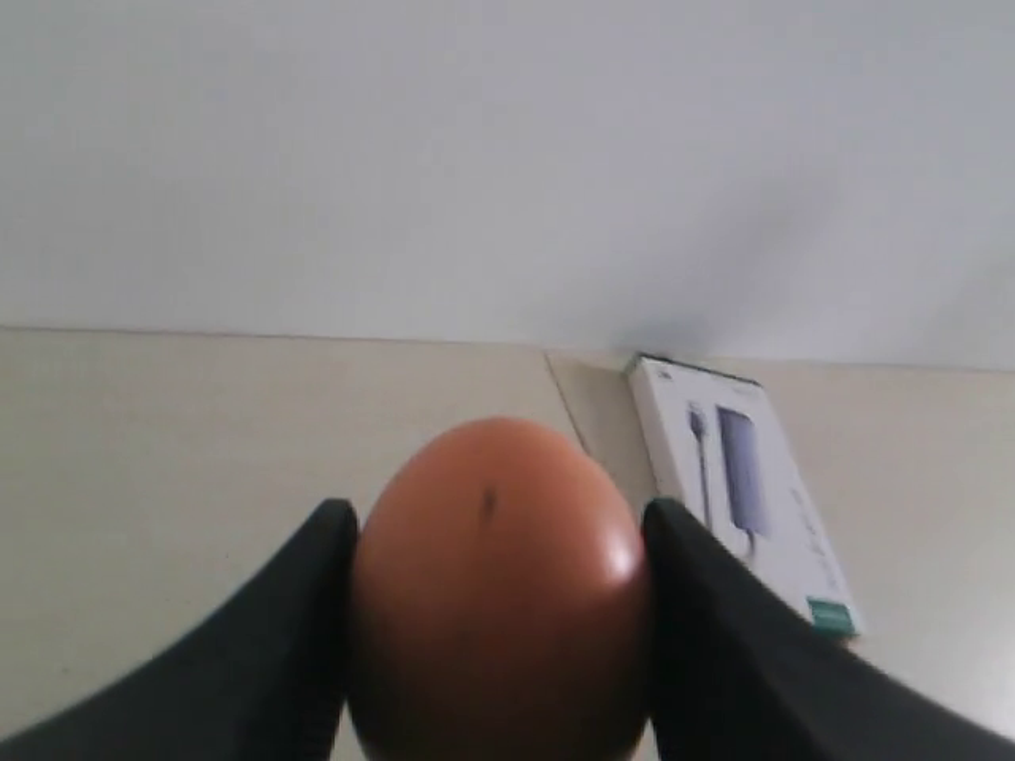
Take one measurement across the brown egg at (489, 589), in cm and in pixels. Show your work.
Actual size ~ 3.8 cm
Opposite edges: (351, 589), (649, 589)
Apparent size = 649 - 351 = 298 px
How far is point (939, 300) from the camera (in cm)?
67.7
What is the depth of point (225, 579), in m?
0.38
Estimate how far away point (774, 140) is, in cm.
47.1
